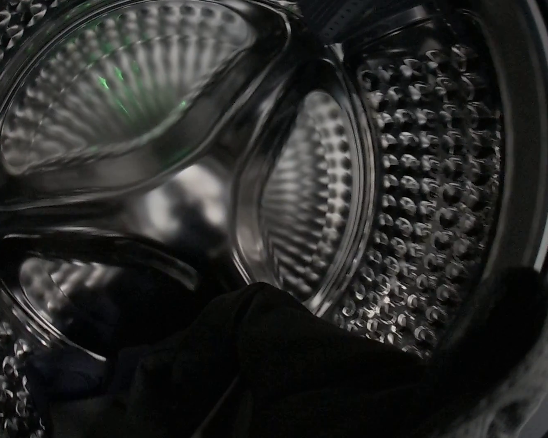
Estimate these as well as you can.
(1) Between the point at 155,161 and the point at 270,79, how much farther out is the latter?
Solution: 2.6 centimetres
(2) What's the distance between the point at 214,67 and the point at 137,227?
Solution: 15.5 centimetres
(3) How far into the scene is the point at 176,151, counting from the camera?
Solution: 16.6 centimetres
